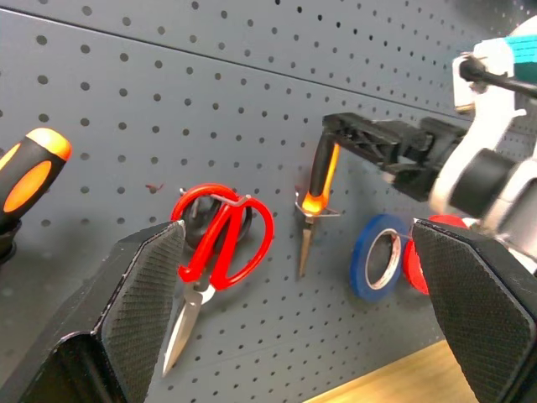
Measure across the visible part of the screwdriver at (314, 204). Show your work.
Actual size ≈ 2.2 cm
Edges: (303, 201), (326, 207)
Size in the image = √((326 - 303)² + (207 - 201)²) = 24 px
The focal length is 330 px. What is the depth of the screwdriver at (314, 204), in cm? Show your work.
Depth = focal length · actual size / size in the image = 330 · 2.2 / 24 = 30.3 cm
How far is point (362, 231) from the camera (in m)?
0.395
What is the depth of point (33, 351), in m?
0.056
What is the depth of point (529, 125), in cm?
56.5
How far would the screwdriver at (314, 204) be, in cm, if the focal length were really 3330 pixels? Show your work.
Depth = focal length · actual size / size in the image = 3330 · 2.2 / 24 = 305.3 cm
